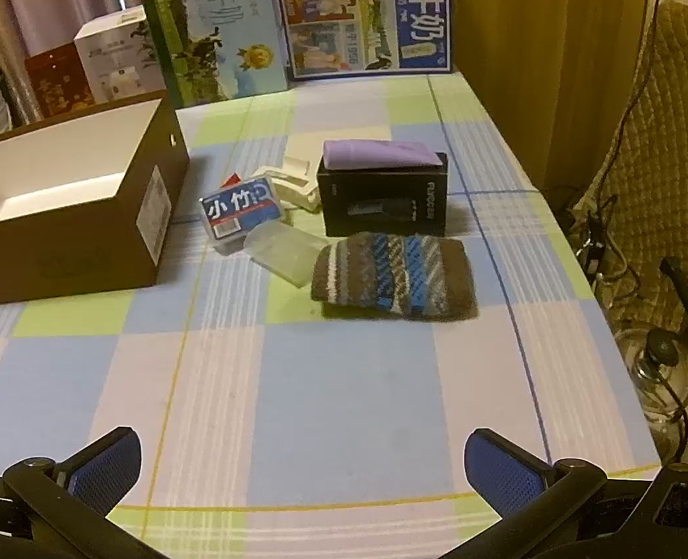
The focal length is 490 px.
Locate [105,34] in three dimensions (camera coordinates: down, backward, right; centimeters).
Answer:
(-41.6, -68.0, -38.3)

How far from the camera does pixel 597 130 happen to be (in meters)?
1.027

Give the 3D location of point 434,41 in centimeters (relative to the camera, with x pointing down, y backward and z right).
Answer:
(-40.9, -77.2, 16.0)

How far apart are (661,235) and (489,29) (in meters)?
0.515

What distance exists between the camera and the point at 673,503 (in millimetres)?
70

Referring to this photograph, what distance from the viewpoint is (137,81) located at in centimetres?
75.6

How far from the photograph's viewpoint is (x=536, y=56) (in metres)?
0.898

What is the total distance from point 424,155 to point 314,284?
16.9cm

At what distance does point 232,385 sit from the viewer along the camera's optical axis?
1.314ft

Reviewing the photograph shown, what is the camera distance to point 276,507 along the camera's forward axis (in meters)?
0.322

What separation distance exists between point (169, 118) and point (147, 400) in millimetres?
371

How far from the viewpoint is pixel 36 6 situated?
134.2 centimetres

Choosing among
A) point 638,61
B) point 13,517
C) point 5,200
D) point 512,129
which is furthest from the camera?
point 512,129

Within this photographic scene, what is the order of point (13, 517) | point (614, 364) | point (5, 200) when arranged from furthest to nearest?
point (5, 200) > point (614, 364) > point (13, 517)

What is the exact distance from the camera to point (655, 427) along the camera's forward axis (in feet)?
1.605

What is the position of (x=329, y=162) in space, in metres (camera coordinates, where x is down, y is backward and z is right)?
(-0.110, -0.459, -0.012)

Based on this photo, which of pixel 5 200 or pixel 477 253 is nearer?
pixel 477 253

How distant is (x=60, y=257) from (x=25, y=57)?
156.6cm

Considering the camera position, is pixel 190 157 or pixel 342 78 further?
pixel 342 78

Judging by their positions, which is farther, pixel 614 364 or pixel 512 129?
pixel 512 129

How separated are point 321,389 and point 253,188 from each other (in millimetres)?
244

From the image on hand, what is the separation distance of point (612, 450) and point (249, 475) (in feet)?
0.920

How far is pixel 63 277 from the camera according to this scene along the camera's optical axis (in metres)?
0.477
